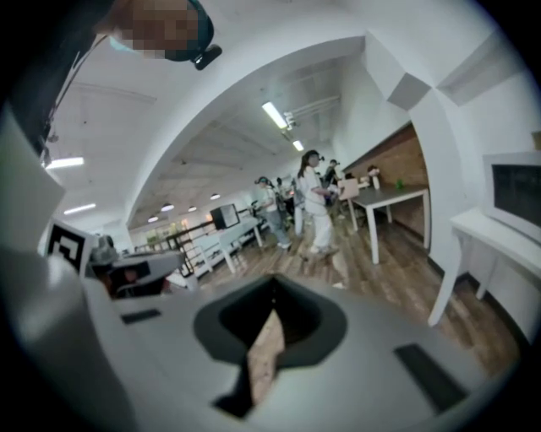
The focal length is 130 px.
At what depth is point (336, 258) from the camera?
1.639 m

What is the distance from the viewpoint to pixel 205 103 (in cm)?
93.5

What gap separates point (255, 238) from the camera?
4.015 meters

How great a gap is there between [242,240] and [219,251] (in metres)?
0.914

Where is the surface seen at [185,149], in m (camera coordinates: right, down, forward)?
(-2.589, -1.828, 3.089)

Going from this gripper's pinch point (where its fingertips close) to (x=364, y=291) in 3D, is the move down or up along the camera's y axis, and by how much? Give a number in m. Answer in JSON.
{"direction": "down", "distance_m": 0.703}

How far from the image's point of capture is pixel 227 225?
257.8 cm

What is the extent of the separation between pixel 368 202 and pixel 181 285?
3217mm

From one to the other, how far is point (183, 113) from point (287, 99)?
241.6 cm

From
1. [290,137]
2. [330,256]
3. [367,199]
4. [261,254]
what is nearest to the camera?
[367,199]

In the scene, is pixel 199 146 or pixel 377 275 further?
pixel 199 146

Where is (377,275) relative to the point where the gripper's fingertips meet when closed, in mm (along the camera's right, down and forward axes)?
(1098, 620, 916)

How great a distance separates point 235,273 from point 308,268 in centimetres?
129.1

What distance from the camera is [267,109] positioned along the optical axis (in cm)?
214.8

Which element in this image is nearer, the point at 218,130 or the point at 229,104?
the point at 229,104

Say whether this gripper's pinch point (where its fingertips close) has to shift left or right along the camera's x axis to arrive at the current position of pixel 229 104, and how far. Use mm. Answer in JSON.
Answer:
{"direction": "left", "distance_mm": 446}

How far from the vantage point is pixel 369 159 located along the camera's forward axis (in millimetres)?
2201

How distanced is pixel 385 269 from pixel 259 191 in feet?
18.247

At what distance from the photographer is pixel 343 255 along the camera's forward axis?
1.651m

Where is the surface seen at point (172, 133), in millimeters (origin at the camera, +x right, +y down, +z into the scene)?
(-1271, -988, 1205)

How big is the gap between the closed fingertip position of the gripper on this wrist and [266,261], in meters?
2.326

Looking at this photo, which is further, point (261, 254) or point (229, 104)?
point (261, 254)

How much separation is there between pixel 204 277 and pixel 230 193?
193.18 inches

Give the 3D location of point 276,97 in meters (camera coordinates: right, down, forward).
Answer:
(0.073, -2.352, 2.085)

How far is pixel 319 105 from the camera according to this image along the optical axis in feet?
7.316

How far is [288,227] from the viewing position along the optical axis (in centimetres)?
417.2

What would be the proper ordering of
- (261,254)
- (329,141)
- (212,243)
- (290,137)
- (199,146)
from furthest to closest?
(329,141) → (290,137) → (199,146) → (261,254) → (212,243)
